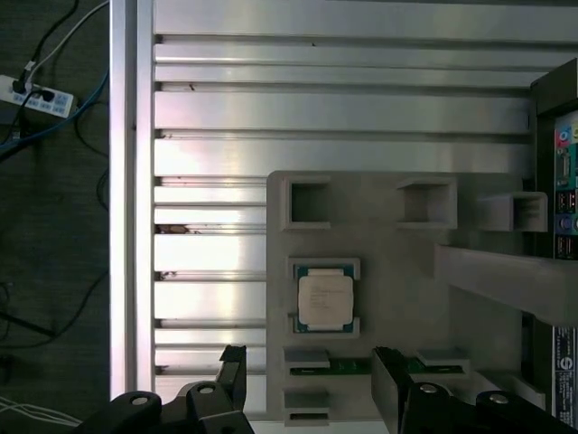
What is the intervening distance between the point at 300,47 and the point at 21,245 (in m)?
1.191

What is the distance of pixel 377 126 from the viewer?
302mm

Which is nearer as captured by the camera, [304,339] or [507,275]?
[507,275]

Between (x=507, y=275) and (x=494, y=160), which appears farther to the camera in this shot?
(x=494, y=160)

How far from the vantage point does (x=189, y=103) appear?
11.70 inches

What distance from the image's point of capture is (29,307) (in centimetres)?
111.1

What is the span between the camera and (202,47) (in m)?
0.298

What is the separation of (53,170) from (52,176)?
0.065 feet

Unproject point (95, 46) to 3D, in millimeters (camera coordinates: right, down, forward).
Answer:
(-604, -545, 1102)

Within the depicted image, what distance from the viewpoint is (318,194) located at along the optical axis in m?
0.295

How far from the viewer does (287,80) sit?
30.0 cm

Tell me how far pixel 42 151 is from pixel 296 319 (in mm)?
1162

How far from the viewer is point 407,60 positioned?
0.303 m

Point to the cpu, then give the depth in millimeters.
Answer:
(325, 300), 281 millimeters

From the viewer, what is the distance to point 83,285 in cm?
111.3

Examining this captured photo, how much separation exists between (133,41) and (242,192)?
0.156 metres

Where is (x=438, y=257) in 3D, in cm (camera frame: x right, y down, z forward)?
(12.5, 3.0, 29.7)
